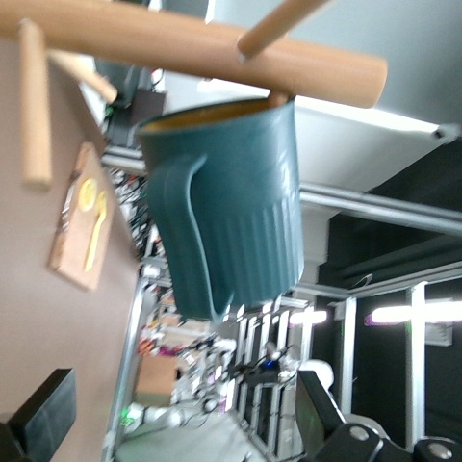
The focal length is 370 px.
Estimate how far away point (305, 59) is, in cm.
16.2
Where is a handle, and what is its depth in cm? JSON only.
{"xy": [168, 199], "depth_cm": 15.6}
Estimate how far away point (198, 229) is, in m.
0.173
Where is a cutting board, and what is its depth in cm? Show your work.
Position in the image: (89, 201)
Edges: (71, 280), (100, 163)
Size in the image = √((100 - 71)² + (280 - 163)²) = 121 px
Physical size ≈ 24.8 cm
Depth = focal length · physical size / size in the image = 370 · 24.8 / 121 = 75.8 cm
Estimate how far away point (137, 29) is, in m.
0.158
